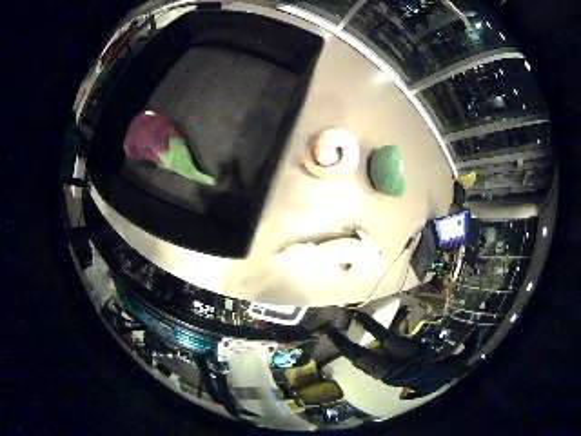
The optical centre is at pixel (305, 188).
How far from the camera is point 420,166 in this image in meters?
0.55

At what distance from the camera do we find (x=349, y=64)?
16.17 inches

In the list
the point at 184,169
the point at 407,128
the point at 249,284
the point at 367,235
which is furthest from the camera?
the point at 407,128

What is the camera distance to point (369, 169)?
0.40 meters

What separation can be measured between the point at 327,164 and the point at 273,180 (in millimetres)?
187

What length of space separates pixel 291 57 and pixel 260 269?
49.5 centimetres

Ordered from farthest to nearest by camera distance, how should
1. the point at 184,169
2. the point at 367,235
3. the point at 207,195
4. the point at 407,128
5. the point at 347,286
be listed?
1. the point at 407,128
2. the point at 347,286
3. the point at 367,235
4. the point at 207,195
5. the point at 184,169

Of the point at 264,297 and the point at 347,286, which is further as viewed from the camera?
the point at 347,286

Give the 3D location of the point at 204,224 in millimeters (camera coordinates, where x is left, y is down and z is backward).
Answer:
(162, 66, -174)

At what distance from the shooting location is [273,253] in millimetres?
273

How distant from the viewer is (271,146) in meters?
0.27

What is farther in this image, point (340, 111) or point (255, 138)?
point (340, 111)

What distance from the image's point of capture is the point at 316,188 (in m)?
0.32

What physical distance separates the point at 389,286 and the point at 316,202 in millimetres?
512

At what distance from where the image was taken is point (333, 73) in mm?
373

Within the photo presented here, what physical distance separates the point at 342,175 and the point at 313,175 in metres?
0.07

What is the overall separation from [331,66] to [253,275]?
642 mm

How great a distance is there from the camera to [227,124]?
24.3 centimetres

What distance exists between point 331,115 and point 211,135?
0.987ft

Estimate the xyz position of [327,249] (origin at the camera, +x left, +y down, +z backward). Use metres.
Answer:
(-0.042, 0.150, -0.282)

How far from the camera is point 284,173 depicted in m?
0.30

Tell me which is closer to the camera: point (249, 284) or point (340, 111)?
point (249, 284)

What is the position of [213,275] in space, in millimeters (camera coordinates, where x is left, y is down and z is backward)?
(205, 201, -217)
